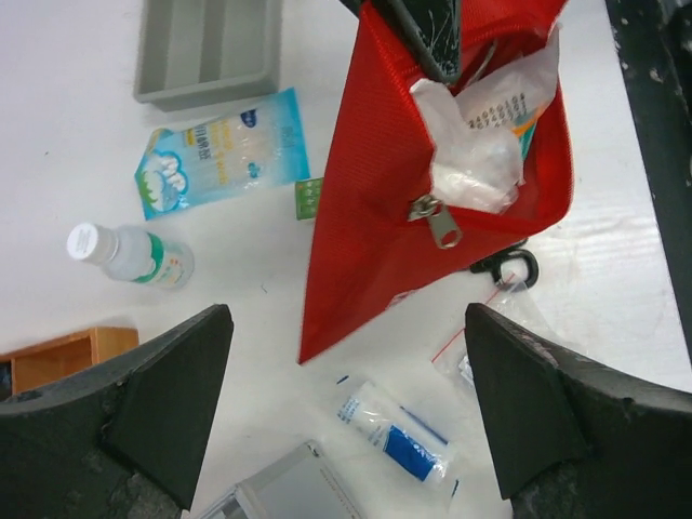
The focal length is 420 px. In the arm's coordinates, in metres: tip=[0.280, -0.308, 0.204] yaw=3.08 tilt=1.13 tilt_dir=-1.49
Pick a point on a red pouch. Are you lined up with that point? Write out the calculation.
Red pouch: pixel (373, 256)
Where the gripper would land if it went straight down: (363, 318)
Offset right in the image ≈ 0.012 m
Offset up in the image ≈ 0.017 m
Image right, in the arm's axes = (cos(yaw), sin(yaw)) = (cos(3.08), sin(3.08)) = (-0.998, 0.062)
Image up, in the arm's axes = (-sin(yaw), cos(yaw)) = (-0.062, -0.998)
Move = offset right × image right + offset up × image up = 0.012 × (-0.998, 0.062) + 0.017 × (-0.062, -0.998) = (-0.013, -0.016) m
Goal = tip + move = (0.280, -0.308) + (-0.013, -0.016) = (0.267, -0.324) m
Length of the move = √((-0.013)² + (-0.016)²) = 0.021 m
Lined up (within 0.02 m)? 0.021 ≥ 0.02, so no
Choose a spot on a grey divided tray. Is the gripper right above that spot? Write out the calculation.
Grey divided tray: pixel (208, 51)
Where the gripper would land if it went straight down: (363, 318)
Offset right in the image ≈ -0.187 m
Offset up in the image ≈ 0.272 m
Image right, in the arm's axes = (cos(yaw), sin(yaw)) = (cos(3.08), sin(3.08)) = (-0.998, 0.062)
Image up, in the arm's axes = (-sin(yaw), cos(yaw)) = (-0.062, -0.998)
Move = offset right × image right + offset up × image up = -0.187 × (-0.998, 0.062) + 0.272 × (-0.062, -0.998) = (0.170, -0.283) m
Goal = tip + move = (0.280, -0.308) + (0.170, -0.283) = (0.450, -0.591) m
Length of the move = √(0.170² + (-0.283)²) = 0.330 m
Lined up (within 0.02 m)? 0.330 ≥ 0.02, so no
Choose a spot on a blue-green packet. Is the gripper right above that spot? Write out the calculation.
Blue-green packet: pixel (231, 156)
Where the gripper would land if it went straight down: (363, 318)
Offset right in the image ≈ -0.162 m
Offset up in the image ≈ 0.164 m
Image right, in the arm's axes = (cos(yaw), sin(yaw)) = (cos(3.08), sin(3.08)) = (-0.998, 0.062)
Image up, in the arm's axes = (-sin(yaw), cos(yaw)) = (-0.062, -0.998)
Move = offset right × image right + offset up × image up = -0.162 × (-0.998, 0.062) + 0.164 × (-0.062, -0.998) = (0.152, -0.174) m
Goal = tip + move = (0.280, -0.308) + (0.152, -0.174) = (0.432, -0.482) m
Length of the move = √(0.152² + (-0.174)²) = 0.231 m
Lined up (within 0.02 m)? 0.231 ≥ 0.02, so no
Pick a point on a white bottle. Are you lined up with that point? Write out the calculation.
White bottle: pixel (128, 253)
Where the gripper would land if it went straight down: (363, 318)
Offset right in the image ≈ -0.209 m
Offset up in the image ≈ 0.062 m
Image right, in the arm's axes = (cos(yaw), sin(yaw)) = (cos(3.08), sin(3.08)) = (-0.998, 0.062)
Image up, in the arm's axes = (-sin(yaw), cos(yaw)) = (-0.062, -0.998)
Move = offset right × image right + offset up × image up = -0.209 × (-0.998, 0.062) + 0.062 × (-0.062, -0.998) = (0.205, -0.075) m
Goal = tip + move = (0.280, -0.308) + (0.205, -0.075) = (0.485, -0.383) m
Length of the move = √(0.205² + (-0.075)²) = 0.218 m
Lined up (within 0.02 m)? 0.218 ≥ 0.02, so no
